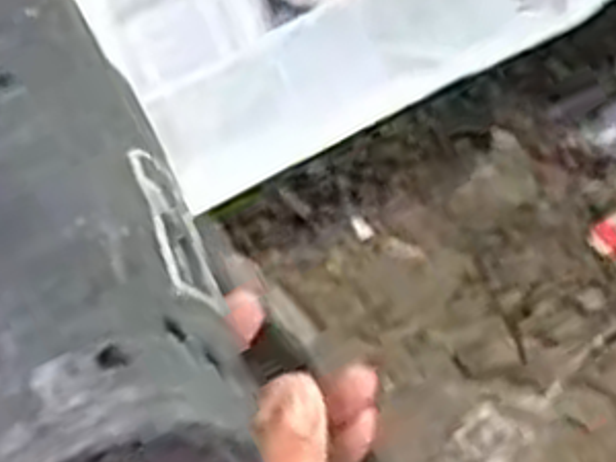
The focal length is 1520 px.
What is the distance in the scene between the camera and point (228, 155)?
0.76 m

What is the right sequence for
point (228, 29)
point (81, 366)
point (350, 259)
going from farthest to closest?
point (350, 259) > point (228, 29) > point (81, 366)

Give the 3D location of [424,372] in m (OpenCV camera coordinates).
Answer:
(0.069, 0.084, 0.898)

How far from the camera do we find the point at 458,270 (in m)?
0.93

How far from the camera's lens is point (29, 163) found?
36.1cm

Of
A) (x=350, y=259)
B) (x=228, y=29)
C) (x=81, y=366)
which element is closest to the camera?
(x=81, y=366)

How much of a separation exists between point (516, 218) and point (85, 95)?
588 mm

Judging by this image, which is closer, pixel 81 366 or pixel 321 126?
pixel 81 366

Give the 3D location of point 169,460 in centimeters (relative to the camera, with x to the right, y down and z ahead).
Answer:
(-3.0, 5.0, 33.0)

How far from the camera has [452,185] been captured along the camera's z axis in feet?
3.13

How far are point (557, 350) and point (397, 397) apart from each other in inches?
3.90

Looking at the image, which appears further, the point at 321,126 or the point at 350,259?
the point at 350,259

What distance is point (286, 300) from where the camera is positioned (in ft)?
3.00

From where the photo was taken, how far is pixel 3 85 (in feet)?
1.26

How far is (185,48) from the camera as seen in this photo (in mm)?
708

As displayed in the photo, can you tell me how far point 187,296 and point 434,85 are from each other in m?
0.45

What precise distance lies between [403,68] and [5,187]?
0.44m

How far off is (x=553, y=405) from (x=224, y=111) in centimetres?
28.1

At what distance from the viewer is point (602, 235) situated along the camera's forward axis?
3.050ft

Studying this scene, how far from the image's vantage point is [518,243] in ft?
3.07

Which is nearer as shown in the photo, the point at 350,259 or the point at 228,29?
the point at 228,29

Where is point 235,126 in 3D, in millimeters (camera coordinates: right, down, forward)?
(-36, -52, 749)

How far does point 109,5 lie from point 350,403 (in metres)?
0.30
